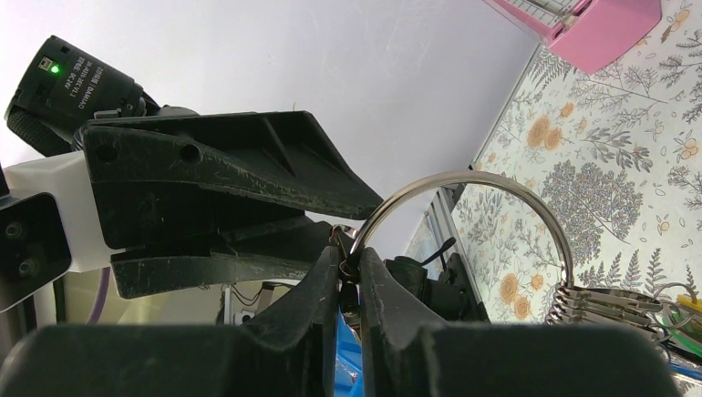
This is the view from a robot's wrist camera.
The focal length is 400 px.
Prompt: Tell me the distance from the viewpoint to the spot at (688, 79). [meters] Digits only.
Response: 0.343

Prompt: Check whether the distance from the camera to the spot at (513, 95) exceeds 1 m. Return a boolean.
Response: false

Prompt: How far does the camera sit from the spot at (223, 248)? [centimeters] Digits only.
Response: 18.3

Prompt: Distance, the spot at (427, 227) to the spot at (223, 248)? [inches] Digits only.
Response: 28.2

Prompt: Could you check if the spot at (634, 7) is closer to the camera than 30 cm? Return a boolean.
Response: false

